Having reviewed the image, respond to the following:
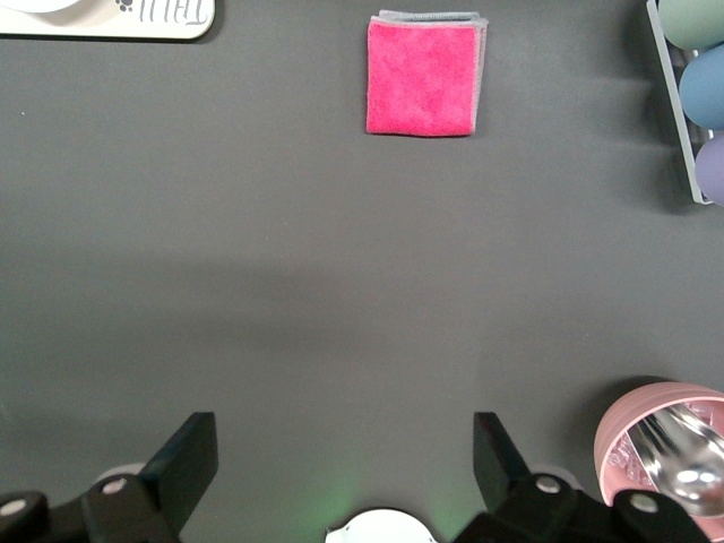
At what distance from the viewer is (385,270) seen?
1.786ft

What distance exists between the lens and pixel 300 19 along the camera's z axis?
477mm

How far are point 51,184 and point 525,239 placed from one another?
0.601 m

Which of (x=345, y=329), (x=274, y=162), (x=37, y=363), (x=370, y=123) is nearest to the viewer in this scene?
(x=370, y=123)

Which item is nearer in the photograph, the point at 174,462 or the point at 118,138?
the point at 174,462

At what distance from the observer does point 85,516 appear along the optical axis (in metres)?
0.099

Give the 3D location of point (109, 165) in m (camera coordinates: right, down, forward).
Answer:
(-0.322, -0.135, 0.545)

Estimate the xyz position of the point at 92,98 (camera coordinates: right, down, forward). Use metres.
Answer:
(-0.332, -0.211, 0.526)

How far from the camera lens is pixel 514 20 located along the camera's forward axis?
0.456 meters

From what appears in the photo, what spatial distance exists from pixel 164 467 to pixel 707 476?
663 millimetres

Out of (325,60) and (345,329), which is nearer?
(325,60)

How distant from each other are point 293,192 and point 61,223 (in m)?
0.318

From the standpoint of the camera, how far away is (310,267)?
55.3cm

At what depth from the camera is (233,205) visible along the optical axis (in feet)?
1.780

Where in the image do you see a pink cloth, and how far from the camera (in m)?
(424, 76), 0.464 m

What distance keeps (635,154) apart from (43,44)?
695 millimetres

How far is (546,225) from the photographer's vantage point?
50.9cm

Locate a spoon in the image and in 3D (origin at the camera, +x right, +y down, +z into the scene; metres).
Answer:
(682, 464), at (0.397, 0.240, 0.543)

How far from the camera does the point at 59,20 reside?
0.501 meters
